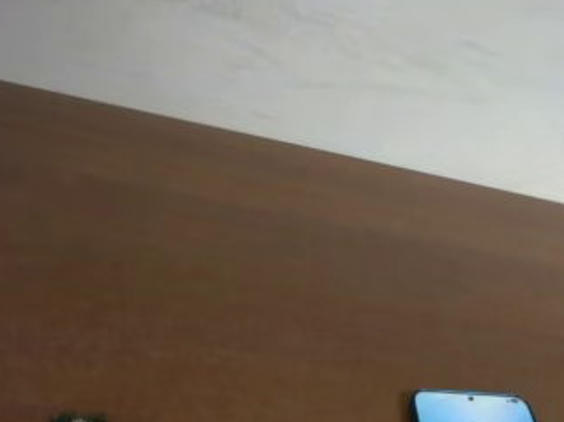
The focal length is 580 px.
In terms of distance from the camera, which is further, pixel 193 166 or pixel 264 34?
pixel 264 34

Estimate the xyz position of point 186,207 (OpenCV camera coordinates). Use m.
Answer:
(-0.072, -0.002, 0.479)

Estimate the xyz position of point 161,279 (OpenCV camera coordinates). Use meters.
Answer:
(-0.076, 0.046, 0.396)

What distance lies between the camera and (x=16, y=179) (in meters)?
0.475

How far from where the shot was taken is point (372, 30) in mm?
560

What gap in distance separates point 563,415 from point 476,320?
0.311 feet

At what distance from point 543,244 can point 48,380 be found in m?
0.429

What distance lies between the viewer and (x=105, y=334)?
1.135 ft

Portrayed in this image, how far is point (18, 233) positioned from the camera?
16.38 inches

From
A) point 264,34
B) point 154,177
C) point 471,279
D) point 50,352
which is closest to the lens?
point 50,352

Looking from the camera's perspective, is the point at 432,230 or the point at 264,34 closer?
the point at 432,230

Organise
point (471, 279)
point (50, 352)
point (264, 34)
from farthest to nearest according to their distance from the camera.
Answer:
point (264, 34)
point (471, 279)
point (50, 352)

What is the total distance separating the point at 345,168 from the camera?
0.594m

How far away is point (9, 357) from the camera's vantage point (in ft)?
1.058

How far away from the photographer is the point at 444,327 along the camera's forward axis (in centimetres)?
39.4

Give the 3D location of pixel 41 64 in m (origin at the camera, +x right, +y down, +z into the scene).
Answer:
(-0.228, -0.142, 0.620)

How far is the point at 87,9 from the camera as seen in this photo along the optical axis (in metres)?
0.589

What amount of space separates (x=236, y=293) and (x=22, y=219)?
157 millimetres

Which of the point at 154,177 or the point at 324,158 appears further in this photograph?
the point at 324,158

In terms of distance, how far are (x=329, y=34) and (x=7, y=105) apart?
11.92 inches

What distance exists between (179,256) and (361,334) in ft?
0.458

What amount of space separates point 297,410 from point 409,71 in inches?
14.98

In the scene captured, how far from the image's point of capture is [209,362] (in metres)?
0.336
